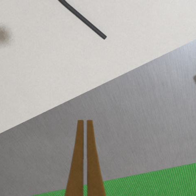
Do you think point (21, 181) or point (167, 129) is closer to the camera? point (167, 129)
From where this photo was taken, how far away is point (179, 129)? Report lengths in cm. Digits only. 28.6
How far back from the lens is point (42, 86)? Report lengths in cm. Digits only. 24.5
